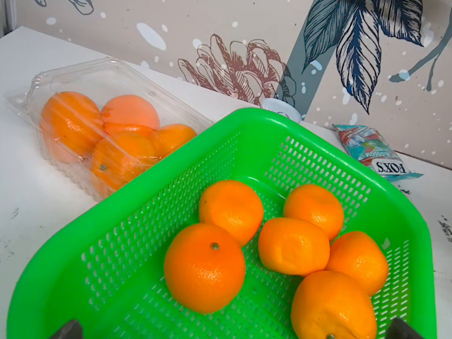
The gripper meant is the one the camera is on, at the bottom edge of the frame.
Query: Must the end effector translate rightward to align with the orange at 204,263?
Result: no
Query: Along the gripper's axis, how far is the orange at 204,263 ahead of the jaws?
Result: 136 millimetres
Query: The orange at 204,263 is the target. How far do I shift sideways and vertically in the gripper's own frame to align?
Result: 23 millimetres to the left; 106 millimetres down
